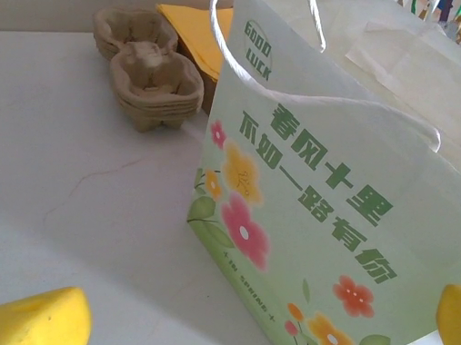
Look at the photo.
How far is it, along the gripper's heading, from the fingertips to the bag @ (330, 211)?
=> 10.7 cm.
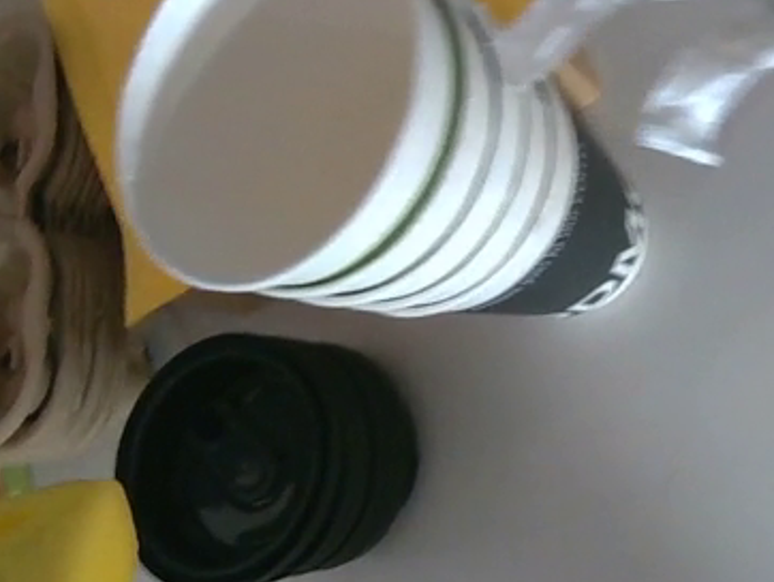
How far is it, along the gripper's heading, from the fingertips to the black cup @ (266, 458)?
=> 16.8 cm.
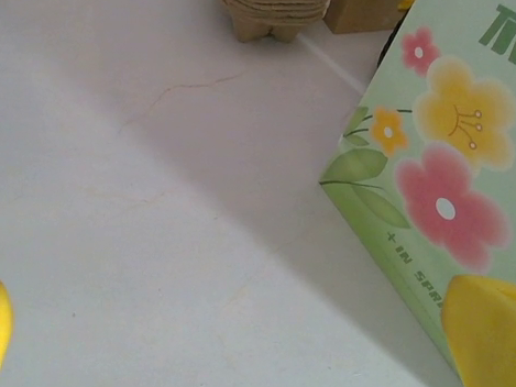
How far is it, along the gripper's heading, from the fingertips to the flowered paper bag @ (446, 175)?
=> 12.1 cm.
